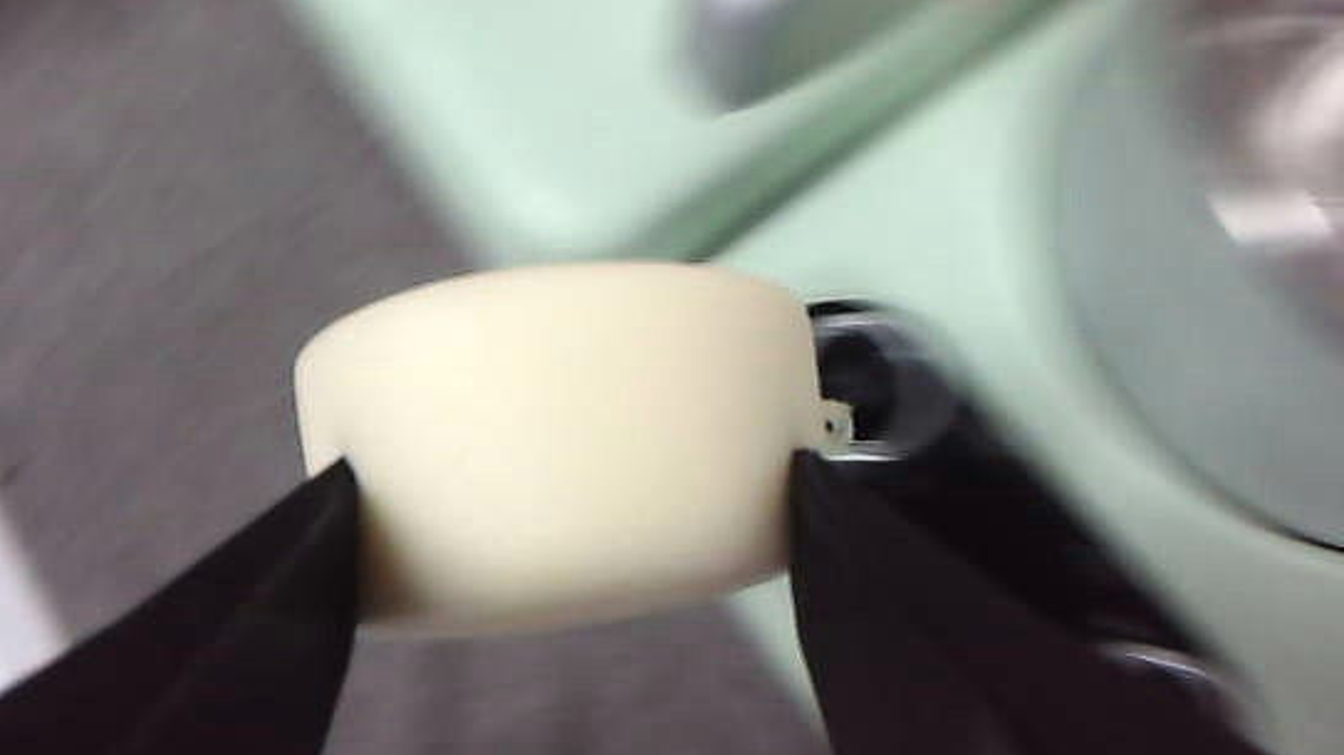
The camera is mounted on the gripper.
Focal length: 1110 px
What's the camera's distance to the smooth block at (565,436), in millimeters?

104 millimeters, roughly.

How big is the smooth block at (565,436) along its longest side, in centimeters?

It's 5.1 centimeters long.

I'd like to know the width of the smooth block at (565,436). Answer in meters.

Around 0.033 meters across.

